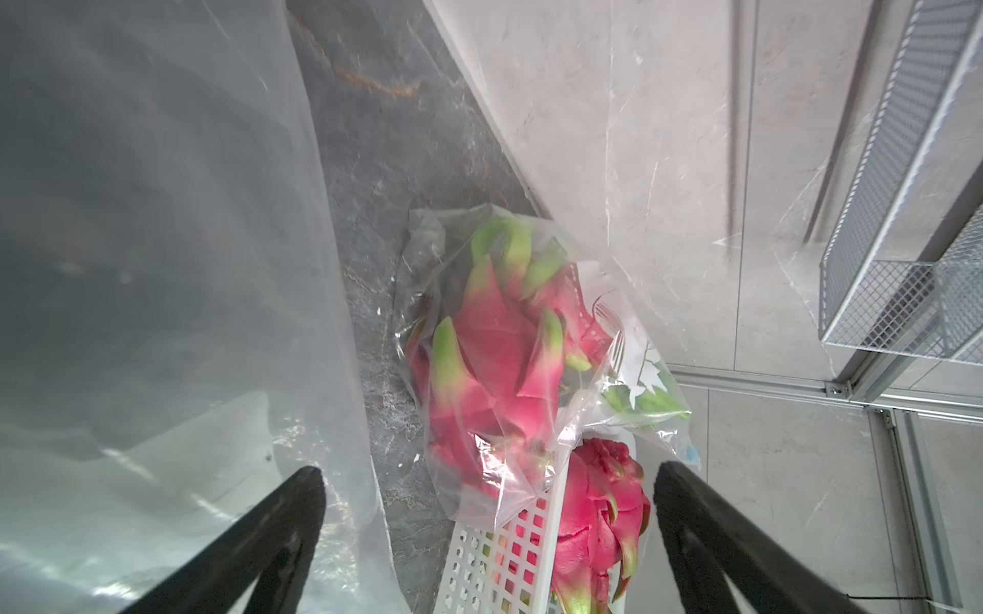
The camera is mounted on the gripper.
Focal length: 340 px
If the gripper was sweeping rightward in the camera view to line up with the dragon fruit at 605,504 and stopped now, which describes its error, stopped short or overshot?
Stopped short
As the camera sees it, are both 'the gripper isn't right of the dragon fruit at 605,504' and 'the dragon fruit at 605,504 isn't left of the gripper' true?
Yes
